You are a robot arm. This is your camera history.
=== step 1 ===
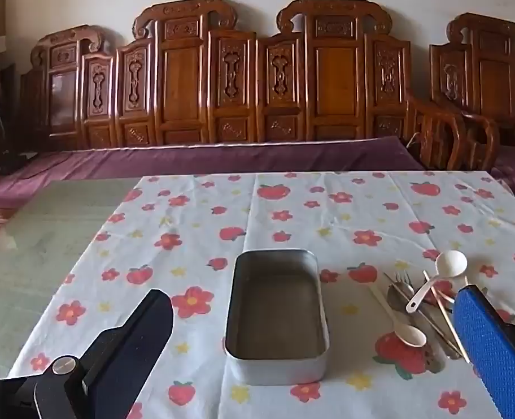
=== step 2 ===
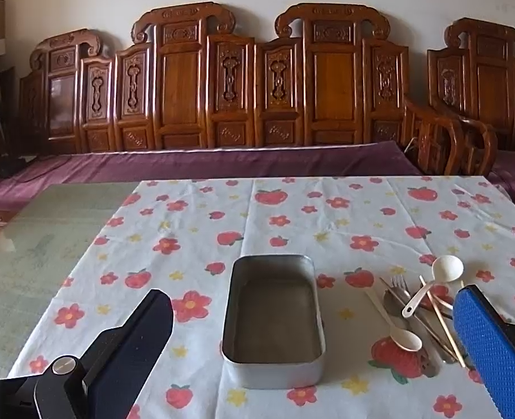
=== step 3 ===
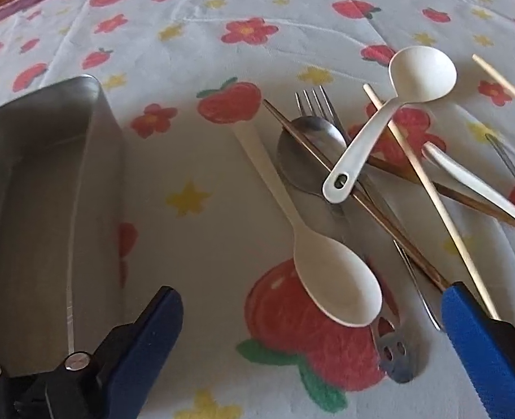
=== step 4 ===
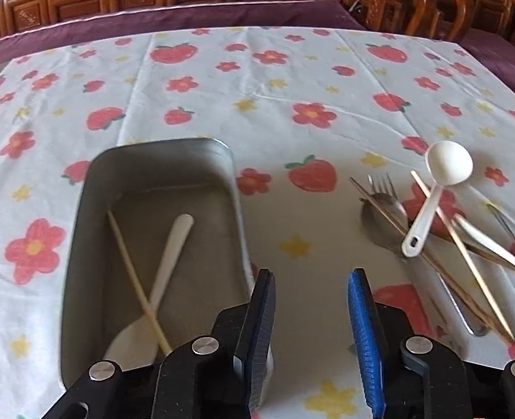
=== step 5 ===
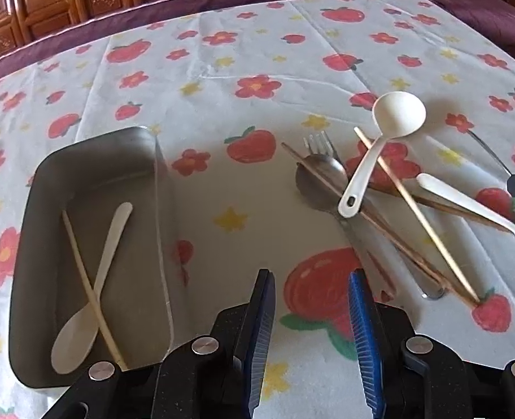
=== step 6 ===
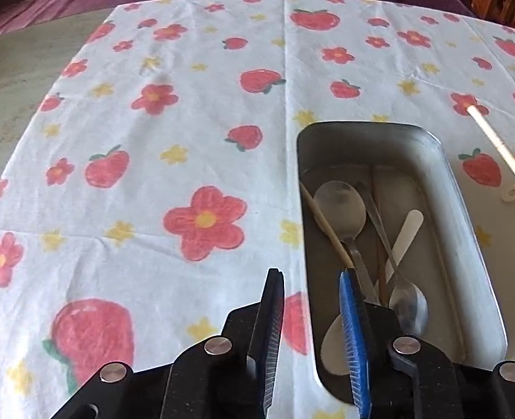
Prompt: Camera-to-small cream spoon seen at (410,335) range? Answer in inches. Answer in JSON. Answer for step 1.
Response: {"result_in": 16.5}

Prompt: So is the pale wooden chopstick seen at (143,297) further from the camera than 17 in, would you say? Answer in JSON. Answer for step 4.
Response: {"result": false}

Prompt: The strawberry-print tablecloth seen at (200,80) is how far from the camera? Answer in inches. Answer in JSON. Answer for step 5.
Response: {"result_in": 16.6}

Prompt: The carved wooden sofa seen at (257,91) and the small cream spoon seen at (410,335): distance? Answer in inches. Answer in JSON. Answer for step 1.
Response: {"result_in": 50.7}

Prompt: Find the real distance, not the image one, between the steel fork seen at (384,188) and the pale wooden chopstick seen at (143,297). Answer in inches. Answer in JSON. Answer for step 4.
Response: {"result_in": 9.6}

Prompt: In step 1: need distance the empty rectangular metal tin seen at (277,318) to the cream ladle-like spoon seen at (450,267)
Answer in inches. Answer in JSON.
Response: {"result_in": 12.1}

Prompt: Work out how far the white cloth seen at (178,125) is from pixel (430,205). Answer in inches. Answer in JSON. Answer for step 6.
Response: {"result_in": 10.3}

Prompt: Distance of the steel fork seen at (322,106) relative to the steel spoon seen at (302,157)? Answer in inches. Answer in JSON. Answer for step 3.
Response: {"result_in": 2.4}

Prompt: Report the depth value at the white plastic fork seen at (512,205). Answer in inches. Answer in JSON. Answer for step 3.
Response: {"result_in": 7.0}

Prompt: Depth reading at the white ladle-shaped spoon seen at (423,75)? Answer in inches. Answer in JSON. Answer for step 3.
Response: {"result_in": 9.5}

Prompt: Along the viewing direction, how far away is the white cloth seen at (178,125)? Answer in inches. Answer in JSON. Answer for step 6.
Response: {"result_in": 13.9}

